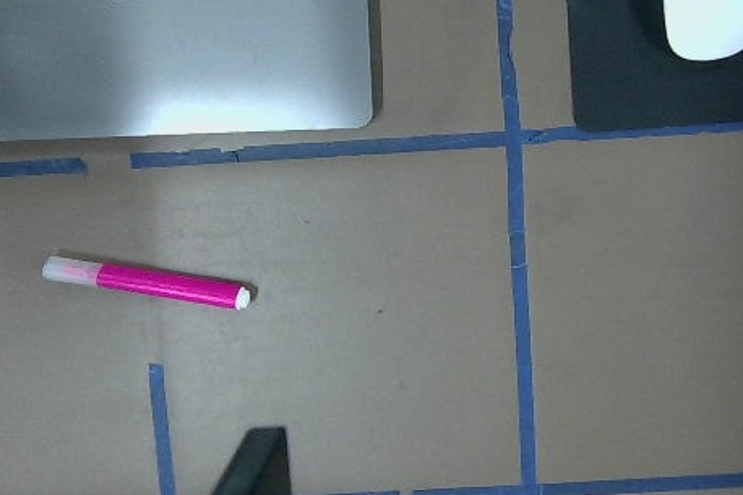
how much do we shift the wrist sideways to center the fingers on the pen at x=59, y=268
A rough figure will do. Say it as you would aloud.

left by two hundred seventy-eight millimetres

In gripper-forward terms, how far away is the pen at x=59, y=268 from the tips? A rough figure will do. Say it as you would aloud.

three hundred thirty-seven millimetres

